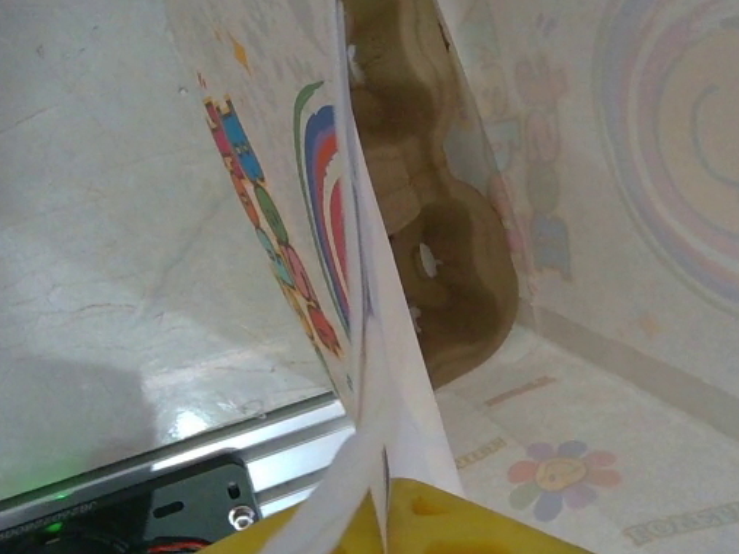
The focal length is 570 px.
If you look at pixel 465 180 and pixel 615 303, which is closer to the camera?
pixel 615 303

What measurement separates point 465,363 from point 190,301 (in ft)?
0.478

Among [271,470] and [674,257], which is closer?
[674,257]

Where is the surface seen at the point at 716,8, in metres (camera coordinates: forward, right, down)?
(0.178, 0.109, -0.084)

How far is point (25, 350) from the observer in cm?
27.6

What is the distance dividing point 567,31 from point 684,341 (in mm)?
134

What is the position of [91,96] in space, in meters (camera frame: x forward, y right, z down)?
(0.264, -0.127, -0.082)

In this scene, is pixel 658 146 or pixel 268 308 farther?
pixel 268 308

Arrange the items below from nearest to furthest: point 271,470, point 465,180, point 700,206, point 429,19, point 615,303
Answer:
point 700,206 < point 615,303 < point 429,19 < point 465,180 < point 271,470

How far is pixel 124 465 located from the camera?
11.89 inches

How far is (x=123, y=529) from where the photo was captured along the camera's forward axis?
30.1 centimetres

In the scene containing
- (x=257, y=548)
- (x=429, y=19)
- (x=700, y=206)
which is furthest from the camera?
(x=429, y=19)

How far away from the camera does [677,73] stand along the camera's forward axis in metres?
0.195

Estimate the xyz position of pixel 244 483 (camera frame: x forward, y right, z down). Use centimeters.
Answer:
(32.3, -7.1, 11.8)

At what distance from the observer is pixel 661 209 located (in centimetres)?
22.0

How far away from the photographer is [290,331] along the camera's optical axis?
12.48 inches

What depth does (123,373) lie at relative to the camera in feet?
0.960

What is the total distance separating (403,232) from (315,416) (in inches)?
4.67

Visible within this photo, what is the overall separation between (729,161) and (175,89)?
235 millimetres

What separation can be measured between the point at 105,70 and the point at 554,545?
0.274 meters

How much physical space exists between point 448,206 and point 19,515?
27.1 cm

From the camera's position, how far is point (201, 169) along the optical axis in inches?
11.26

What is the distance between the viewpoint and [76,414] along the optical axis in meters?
0.289
